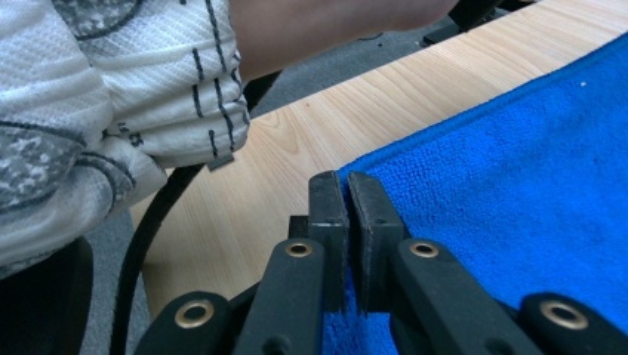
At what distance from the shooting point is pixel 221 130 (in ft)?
0.387

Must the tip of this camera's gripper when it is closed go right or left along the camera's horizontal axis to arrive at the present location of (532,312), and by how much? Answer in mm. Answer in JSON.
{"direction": "right", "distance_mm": 29}

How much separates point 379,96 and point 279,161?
0.365 feet

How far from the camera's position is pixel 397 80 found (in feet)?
0.977

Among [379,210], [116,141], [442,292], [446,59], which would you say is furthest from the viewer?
[446,59]

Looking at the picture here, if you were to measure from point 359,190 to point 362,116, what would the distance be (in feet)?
0.612

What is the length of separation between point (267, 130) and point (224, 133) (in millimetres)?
155

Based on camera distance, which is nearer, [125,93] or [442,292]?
[442,292]

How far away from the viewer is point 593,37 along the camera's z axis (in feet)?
1.014

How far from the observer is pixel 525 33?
32.7 centimetres

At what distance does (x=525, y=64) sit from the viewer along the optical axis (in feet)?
0.962

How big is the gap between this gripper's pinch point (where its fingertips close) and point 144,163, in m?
0.071

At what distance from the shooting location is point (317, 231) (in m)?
0.078

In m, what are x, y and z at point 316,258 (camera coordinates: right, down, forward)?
(0.001, 0.017, 0.069)

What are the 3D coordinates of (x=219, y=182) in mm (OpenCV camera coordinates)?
(-69, 3, 241)

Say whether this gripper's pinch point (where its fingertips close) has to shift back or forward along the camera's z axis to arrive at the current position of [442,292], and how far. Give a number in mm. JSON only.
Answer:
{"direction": "back", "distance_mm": 55}

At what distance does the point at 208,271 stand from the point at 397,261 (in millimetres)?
156

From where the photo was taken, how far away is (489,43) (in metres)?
0.322

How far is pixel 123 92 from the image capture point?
0.327 feet

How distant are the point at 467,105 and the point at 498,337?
25.5cm

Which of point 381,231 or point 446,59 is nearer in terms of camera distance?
point 381,231

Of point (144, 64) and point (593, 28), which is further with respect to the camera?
point (593, 28)

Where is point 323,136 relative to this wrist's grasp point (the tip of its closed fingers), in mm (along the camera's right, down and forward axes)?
(0, -42, 148)

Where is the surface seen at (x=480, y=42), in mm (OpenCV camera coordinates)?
(171, -139, 325)

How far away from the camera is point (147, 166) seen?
0.380 ft

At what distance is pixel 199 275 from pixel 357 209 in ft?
0.472

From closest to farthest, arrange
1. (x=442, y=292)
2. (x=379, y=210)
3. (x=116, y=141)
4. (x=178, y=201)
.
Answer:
(x=442, y=292) → (x=379, y=210) → (x=116, y=141) → (x=178, y=201)
